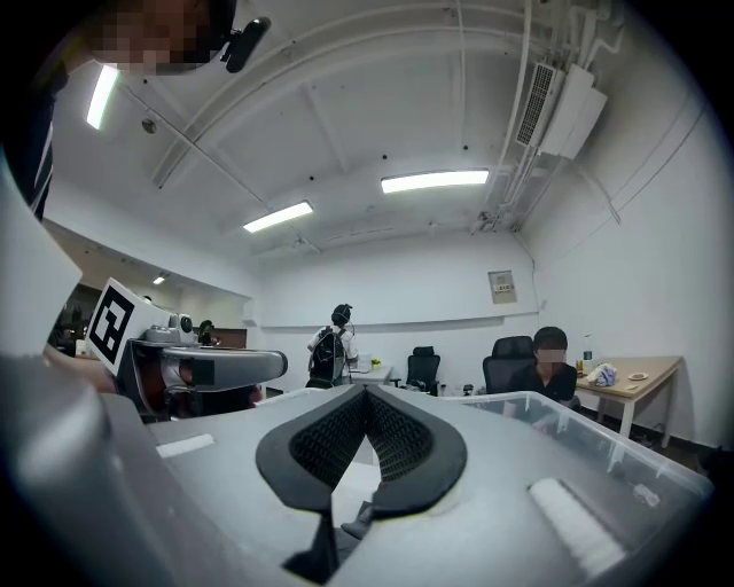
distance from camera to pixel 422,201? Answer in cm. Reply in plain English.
Approximately 251 centimeters.
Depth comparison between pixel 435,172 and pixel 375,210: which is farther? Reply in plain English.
Pixel 375,210 is further away.
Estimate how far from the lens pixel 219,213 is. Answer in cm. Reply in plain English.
Somewhere near 245 centimeters.
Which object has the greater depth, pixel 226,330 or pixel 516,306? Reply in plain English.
It's pixel 226,330.
